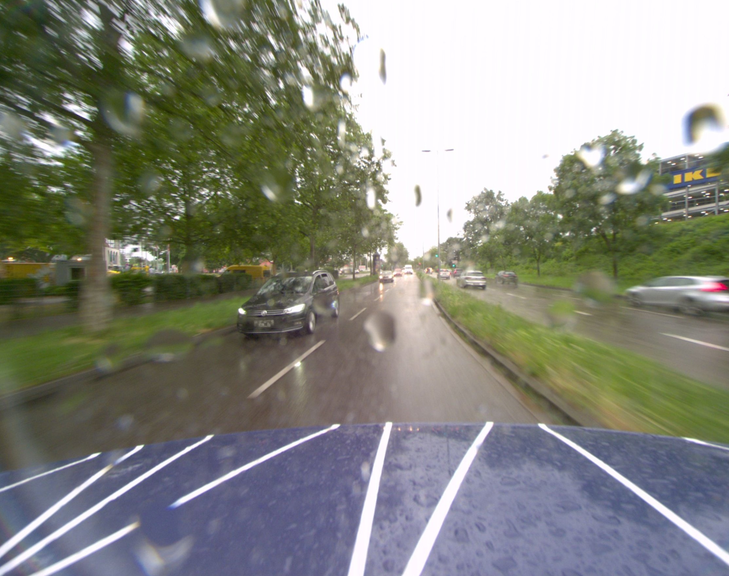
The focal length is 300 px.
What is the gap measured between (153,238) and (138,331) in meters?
18.9

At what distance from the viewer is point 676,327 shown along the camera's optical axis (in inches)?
330

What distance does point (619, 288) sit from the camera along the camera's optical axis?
19330 mm

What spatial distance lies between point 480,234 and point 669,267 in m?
50.9

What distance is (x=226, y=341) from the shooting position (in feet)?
27.2

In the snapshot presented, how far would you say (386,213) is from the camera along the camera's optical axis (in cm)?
3853

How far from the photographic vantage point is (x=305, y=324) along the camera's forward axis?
290 inches

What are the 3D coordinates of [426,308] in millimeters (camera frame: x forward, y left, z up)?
(12948, -2799, -884)

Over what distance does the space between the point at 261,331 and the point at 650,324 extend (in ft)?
37.5

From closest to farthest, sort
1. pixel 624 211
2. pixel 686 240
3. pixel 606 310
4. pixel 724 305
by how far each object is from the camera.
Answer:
pixel 724 305, pixel 606 310, pixel 624 211, pixel 686 240

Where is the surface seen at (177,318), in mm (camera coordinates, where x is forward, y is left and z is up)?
(12074, 7026, -1117)

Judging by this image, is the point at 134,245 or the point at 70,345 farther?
the point at 134,245

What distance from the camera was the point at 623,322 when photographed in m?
8.96

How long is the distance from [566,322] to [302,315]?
7.88 meters

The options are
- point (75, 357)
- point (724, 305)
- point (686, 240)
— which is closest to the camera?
point (75, 357)

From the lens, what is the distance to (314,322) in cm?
806

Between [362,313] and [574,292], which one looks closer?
[362,313]

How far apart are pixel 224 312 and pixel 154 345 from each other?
166 inches

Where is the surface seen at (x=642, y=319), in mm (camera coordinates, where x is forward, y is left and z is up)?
(9669, -9757, -1107)

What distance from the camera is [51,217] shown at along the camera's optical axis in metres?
13.2

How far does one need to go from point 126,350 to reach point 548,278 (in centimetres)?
3765

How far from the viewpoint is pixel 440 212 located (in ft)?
69.6

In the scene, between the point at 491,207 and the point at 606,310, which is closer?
the point at 606,310
